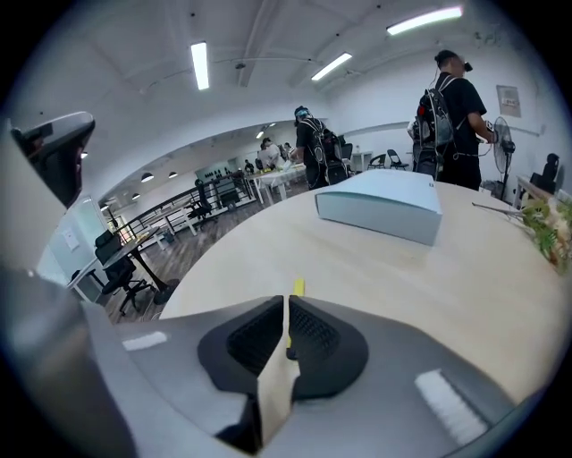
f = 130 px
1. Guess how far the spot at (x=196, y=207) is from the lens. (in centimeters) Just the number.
316.7
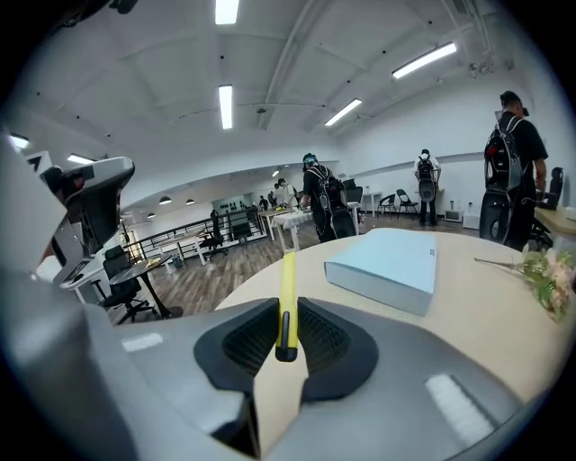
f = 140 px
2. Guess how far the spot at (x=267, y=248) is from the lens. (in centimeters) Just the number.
334.8
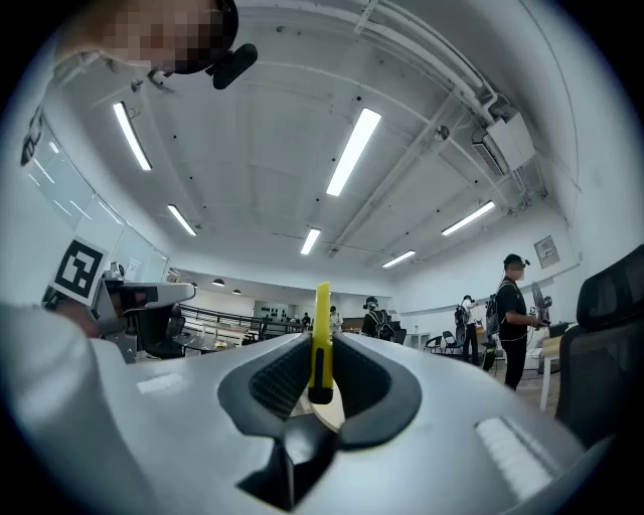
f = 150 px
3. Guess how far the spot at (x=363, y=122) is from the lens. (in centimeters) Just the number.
120.6
